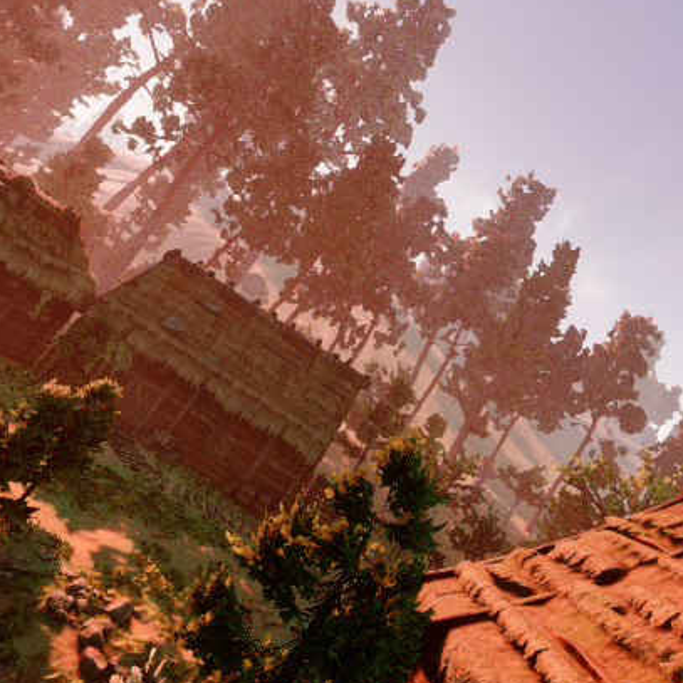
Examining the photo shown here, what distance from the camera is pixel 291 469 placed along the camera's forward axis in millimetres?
25454

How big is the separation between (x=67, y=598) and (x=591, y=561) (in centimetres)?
1015

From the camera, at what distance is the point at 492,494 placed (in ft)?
232

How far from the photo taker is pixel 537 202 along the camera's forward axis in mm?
71926

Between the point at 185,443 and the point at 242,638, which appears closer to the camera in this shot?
the point at 242,638

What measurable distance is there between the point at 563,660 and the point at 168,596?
10.6 meters

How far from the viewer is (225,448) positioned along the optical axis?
25.6 m

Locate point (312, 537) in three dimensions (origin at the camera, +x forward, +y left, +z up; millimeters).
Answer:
(7080, 292, -2441)

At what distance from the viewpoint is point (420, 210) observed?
66650mm

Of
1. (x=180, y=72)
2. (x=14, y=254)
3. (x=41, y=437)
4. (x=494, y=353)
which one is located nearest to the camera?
(x=41, y=437)

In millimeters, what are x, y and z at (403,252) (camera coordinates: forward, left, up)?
(66797, -8219, 11425)

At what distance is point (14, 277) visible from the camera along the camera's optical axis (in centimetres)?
2357

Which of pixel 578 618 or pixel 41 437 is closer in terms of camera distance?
pixel 578 618

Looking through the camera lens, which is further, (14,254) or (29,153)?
(29,153)

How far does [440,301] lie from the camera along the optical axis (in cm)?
6189

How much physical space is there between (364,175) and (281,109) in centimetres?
1001

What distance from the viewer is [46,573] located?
42.2ft

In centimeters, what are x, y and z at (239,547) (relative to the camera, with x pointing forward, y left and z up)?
(714, 120, -253)

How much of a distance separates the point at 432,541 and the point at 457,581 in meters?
3.46

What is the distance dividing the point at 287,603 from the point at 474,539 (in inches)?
987

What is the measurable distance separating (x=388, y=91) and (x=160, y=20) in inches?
1441

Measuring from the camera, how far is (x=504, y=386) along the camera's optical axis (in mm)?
62906

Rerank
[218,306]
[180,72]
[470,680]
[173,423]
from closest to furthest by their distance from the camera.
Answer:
1. [470,680]
2. [173,423]
3. [218,306]
4. [180,72]
